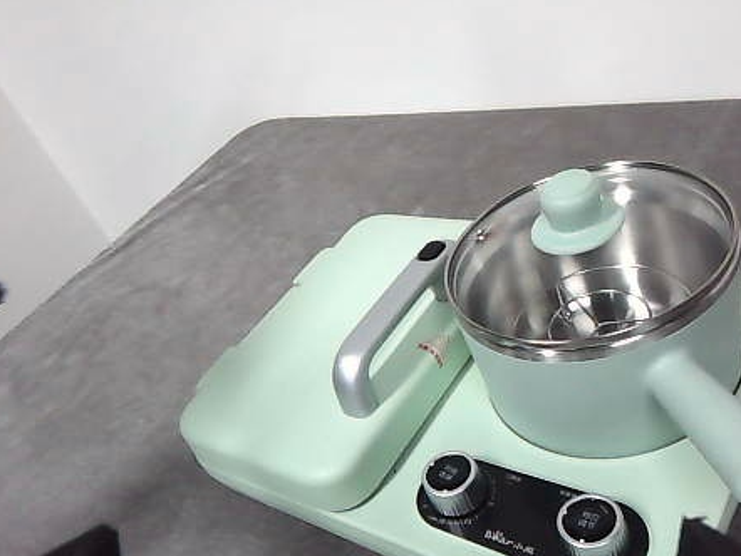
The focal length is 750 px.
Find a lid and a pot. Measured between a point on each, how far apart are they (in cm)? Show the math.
Lid: pixel (602, 258), depth: about 41.8 cm
Pot: pixel (590, 288), depth: about 43.1 cm
Offset across the image: about 1.6 cm
Depth offset = 43.1 - 41.8 = 1.3 cm
Straight-line distance = sqrt(offset across the image^2 + depth offset^2) = sqrt(1.6^2 + 1.3^2) = 2.1 cm
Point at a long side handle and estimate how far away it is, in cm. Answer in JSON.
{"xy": [356, 394], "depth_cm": 45.5}
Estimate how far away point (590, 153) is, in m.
0.76
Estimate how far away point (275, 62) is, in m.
1.03
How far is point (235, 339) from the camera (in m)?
0.73
